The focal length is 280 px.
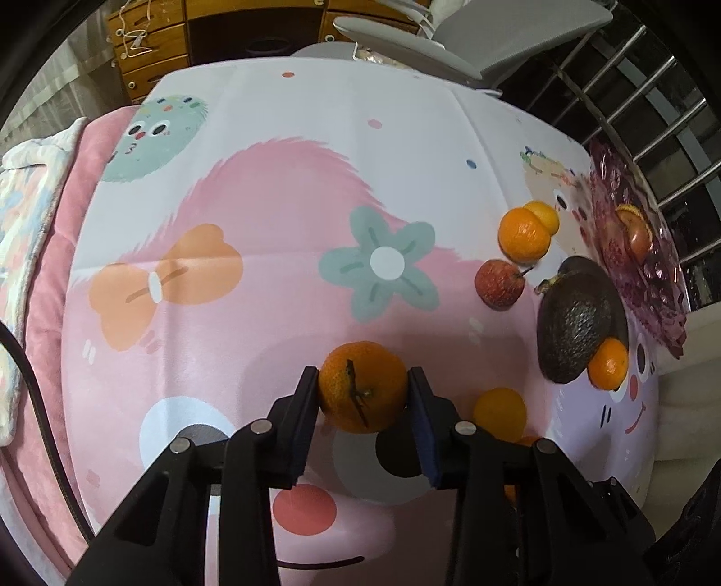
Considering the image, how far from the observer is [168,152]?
0.495 feet

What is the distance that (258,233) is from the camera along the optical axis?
0.150 meters

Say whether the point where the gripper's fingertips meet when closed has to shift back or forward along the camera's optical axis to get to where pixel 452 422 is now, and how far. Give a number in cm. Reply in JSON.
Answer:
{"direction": "back", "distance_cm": 4.9}

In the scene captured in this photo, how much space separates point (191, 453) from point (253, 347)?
0.249ft

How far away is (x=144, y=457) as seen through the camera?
102 mm

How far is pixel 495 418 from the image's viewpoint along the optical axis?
125mm

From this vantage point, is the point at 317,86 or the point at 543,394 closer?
the point at 543,394

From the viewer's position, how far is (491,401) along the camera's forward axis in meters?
0.131

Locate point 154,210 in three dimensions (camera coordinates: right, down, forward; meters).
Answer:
(-0.135, -0.063, 0.139)

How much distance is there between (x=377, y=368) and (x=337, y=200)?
111mm

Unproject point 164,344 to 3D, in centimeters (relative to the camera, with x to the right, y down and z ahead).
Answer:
(-10.5, 2.1, 12.3)

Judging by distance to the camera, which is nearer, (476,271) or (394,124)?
(476,271)

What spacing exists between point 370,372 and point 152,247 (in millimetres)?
148

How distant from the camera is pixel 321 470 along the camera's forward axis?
124mm

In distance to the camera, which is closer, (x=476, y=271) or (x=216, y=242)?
(x=216, y=242)

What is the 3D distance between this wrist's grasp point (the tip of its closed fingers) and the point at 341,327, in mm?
30

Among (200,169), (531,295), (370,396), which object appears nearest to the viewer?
(370,396)

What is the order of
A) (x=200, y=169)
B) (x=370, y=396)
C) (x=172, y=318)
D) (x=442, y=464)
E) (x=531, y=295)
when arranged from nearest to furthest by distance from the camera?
(x=442, y=464) < (x=370, y=396) < (x=172, y=318) < (x=200, y=169) < (x=531, y=295)

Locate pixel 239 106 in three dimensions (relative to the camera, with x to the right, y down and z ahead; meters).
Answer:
(-0.101, -0.169, 0.174)

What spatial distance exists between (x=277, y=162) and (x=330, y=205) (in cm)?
5.2

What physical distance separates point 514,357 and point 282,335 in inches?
5.81

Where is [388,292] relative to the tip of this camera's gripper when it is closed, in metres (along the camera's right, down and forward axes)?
(0.017, -0.042, 0.026)

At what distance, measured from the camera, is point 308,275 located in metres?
0.150

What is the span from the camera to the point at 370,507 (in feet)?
0.404

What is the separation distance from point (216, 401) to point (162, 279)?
76 mm

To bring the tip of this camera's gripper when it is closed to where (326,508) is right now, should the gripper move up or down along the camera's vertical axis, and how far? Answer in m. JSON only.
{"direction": "down", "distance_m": 0.073}

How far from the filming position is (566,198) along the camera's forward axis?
0.237 metres
